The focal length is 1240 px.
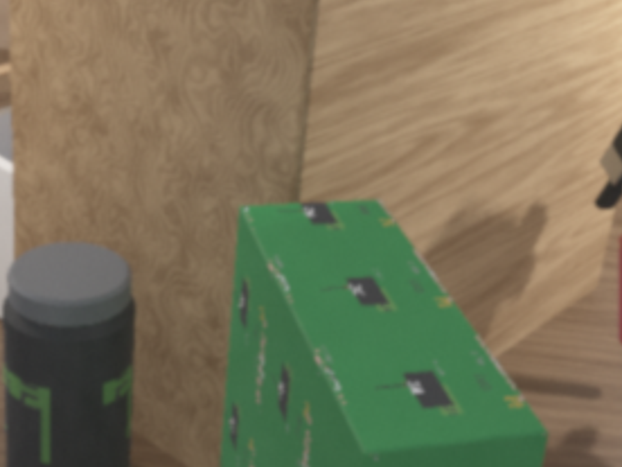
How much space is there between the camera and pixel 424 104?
24.34 inches

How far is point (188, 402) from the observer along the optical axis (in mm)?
663

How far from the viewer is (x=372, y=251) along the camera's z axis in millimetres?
477

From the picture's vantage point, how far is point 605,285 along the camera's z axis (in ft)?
2.957

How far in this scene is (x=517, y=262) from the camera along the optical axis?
77.5cm

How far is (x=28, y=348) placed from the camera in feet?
1.920

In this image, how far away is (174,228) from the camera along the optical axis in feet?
2.053

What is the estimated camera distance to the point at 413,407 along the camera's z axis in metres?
0.391
